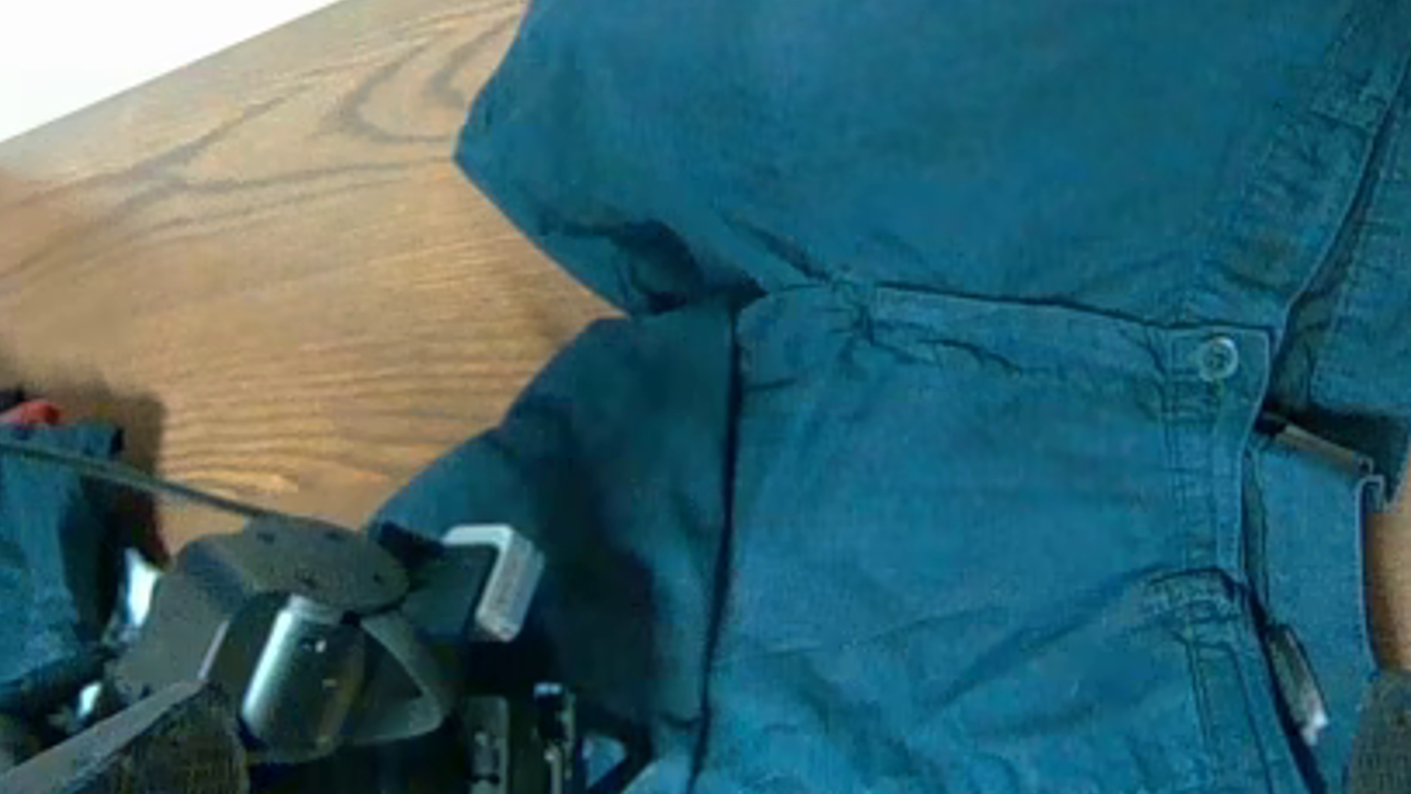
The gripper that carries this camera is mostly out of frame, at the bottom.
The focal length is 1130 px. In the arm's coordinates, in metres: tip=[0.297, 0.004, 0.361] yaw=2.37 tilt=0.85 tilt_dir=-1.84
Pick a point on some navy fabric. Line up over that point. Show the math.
Navy fabric: at (986, 133)
Going straight down, the gripper lands at: (1272, 712)
Offset right in the image ≈ -0.098 m
Offset up in the image ≈ 0.250 m
Image right, in the arm's axes = (cos(yaw), sin(yaw)) = (cos(2.37), sin(2.37)) = (-0.717, 0.697)
Image up, in the arm's axes = (-sin(yaw), cos(yaw)) = (-0.697, -0.717)
Move = offset right × image right + offset up × image up = -0.098 × (-0.717, 0.697) + 0.250 × (-0.697, -0.717) = (-0.104, -0.248) m
Goal = tip + move = (0.297, 0.004) + (-0.104, -0.248) = (0.193, -0.244) m
Length of the move = √((-0.104)² + (-0.248)²) = 0.269 m
Lined up to begin with (within 0.02 m)? 0.269 ≥ 0.02, so no
